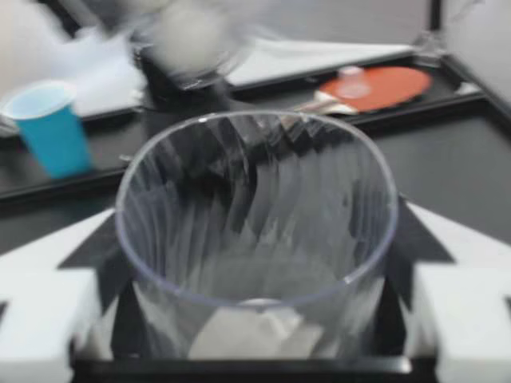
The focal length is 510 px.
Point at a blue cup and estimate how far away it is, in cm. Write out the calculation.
Location: (52, 127)
Edges: (33, 83), (55, 178)
Size in pixels = sqrt((55 - 33)^2 + (178 - 83)^2) = 98 px
Physical size: about 13.5 cm
Depth = focal length * physical size / size in pixels = 510 * 13.5 / 98 = 70.3 cm
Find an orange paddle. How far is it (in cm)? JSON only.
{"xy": [372, 87], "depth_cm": 79.3}
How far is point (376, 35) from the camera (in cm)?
93.1
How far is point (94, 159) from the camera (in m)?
0.745
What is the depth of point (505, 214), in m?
0.550
